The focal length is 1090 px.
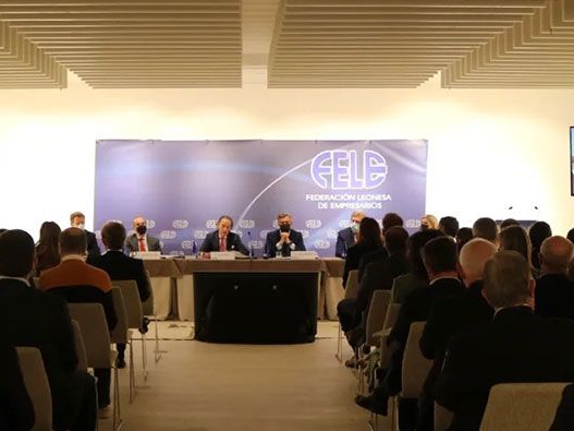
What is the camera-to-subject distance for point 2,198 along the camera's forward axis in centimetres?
1525

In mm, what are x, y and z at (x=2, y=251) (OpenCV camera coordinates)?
(-1337, 169, 5042)

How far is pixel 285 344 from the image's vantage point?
10079mm

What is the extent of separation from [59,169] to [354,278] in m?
7.37

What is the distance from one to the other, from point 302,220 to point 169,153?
6.83 ft

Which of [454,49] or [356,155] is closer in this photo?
[454,49]

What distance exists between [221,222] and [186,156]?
3.50 metres

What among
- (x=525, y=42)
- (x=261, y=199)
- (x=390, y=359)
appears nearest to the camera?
(x=390, y=359)

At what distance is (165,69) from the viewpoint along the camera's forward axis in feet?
40.5

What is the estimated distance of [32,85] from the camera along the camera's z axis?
535 inches

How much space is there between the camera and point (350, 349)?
9705 mm

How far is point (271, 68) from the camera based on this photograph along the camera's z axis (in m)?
12.5

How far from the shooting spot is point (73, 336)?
4.85 metres

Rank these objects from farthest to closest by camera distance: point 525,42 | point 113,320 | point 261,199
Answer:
point 261,199, point 525,42, point 113,320

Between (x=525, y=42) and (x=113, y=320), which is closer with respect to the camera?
(x=113, y=320)

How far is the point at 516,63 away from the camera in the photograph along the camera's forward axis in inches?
471

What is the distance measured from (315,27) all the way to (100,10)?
74.0 inches

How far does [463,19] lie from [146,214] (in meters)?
7.07

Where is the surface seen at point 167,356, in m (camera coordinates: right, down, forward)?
(-1.03, 1.21, 9.29)

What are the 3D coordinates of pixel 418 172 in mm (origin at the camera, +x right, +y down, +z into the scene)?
(1837, -597, 15316)

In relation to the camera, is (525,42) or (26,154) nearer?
(525,42)

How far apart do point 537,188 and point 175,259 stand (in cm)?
635

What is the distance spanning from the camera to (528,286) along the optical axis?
4015 mm
